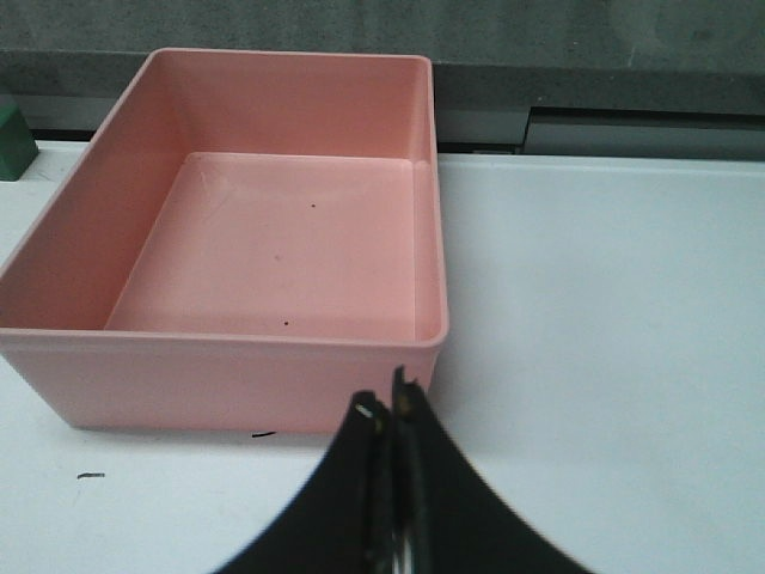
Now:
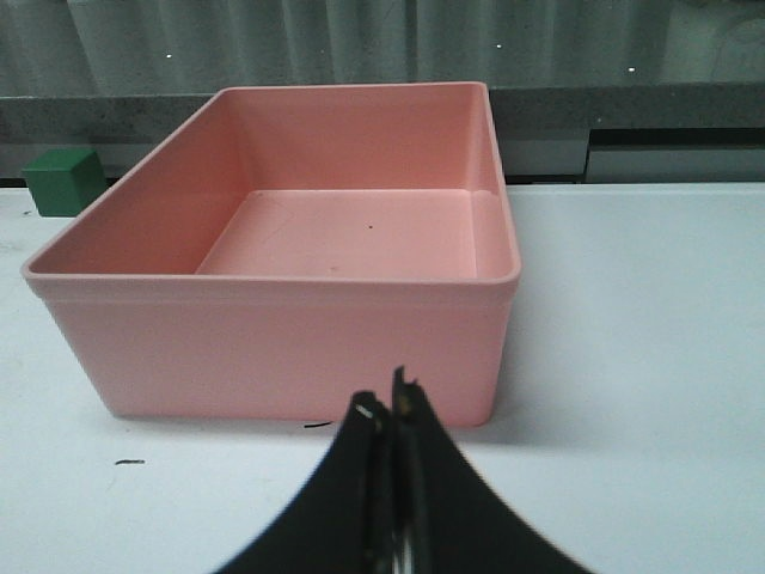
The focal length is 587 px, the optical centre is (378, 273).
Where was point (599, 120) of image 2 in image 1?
[540, 98]
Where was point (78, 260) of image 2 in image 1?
[21, 291]
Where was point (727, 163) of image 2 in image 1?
[655, 140]
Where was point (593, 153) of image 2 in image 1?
[532, 126]
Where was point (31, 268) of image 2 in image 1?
out of view
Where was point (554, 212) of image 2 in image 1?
[490, 190]
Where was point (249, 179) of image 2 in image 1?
[187, 142]
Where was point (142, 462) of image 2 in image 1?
[103, 475]
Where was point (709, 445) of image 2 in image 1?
[600, 450]
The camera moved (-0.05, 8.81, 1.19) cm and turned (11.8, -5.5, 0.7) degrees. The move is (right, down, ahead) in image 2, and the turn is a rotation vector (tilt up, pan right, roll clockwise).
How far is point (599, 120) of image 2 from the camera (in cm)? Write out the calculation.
In image 1: (540, 98)
Lens distortion: small
Corrected for the turn = (540, 98) rotated by (-11.8, 5.5, -0.7) degrees = (593, 218)
Disparity in y = 218 - 120 = 98 px
Pixels from centre = 218 - 273 = -55 px
Depth = (focal length * move down - pixels from centre * move ahead) / disparity = (587 * 8.81 - (-55) * 1.19) / 98 = (5171.47 - (-65.45)) / 98 = 5236.92 / 98 = 53.4 cm
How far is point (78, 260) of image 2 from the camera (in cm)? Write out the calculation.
In image 1: (21, 291)
Lens distortion: small
Corrected for the turn = (21, 291) rotated by (-11.8, 5.5, -0.7) degrees = (87, 414)
Disparity in y = 414 - 260 = 154 px
Pixels from centre = 414 - 273 = 141 px
Depth = (focal length * move down - pixels from centre * move ahead) / disparity = (587 * 8.81 - 141 * 1.19) / 154 = (5171.47 - 167.79) / 154 = 5003.68 / 154 = 32.5 cm
